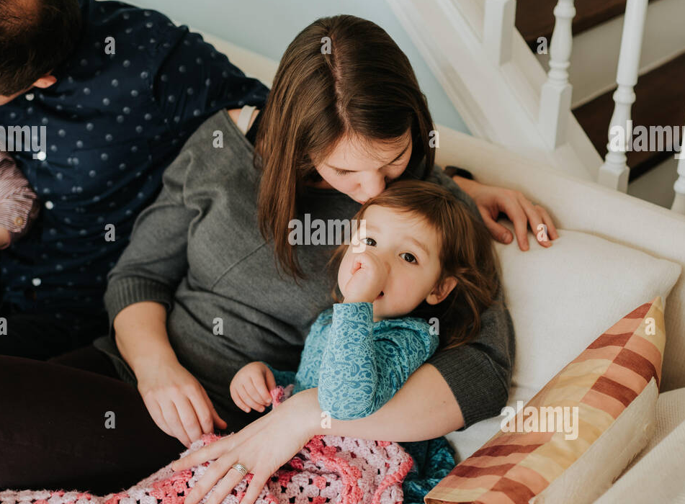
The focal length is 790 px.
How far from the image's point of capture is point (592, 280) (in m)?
1.29

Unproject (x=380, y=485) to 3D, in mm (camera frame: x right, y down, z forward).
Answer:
(55, 341, 1142)

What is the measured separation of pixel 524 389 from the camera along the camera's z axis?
1288 mm

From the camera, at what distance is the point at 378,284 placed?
1.14 metres

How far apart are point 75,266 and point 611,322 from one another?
1.10 meters

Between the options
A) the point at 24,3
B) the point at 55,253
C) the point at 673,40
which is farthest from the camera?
the point at 673,40

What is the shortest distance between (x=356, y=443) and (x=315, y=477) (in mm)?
82

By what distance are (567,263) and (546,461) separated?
16.6 inches

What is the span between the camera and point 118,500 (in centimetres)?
112

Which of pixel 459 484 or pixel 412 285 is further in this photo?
pixel 412 285

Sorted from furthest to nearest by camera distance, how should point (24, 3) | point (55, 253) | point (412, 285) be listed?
point (55, 253)
point (24, 3)
point (412, 285)

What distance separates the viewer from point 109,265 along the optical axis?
5.62 ft

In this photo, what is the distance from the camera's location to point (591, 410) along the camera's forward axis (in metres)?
1.05

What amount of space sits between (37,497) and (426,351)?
2.01ft

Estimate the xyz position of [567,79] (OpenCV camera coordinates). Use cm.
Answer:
(53, -41, 188)

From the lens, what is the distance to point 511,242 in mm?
1391

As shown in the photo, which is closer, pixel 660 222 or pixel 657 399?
pixel 657 399

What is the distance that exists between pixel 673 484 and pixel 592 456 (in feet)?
0.37

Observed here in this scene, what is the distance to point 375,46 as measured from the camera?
48.9 inches

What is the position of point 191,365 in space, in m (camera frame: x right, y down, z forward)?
(-0.28, 0.21, 1.46)

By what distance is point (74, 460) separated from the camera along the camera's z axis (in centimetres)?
120

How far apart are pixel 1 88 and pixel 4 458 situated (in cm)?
71

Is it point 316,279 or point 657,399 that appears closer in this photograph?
point 657,399
